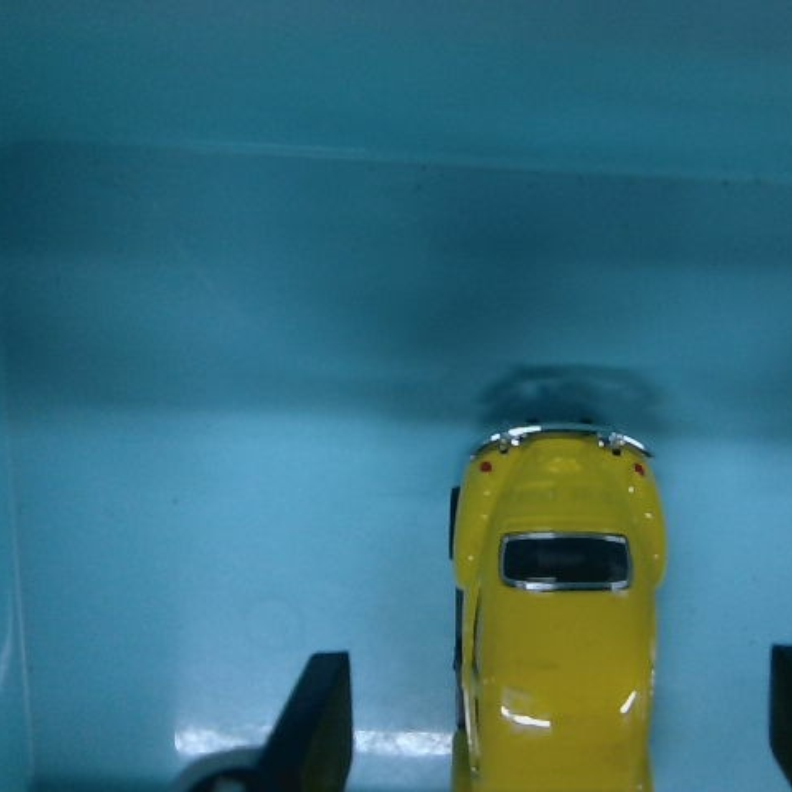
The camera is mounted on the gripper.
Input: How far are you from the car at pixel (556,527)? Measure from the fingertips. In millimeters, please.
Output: 35 mm
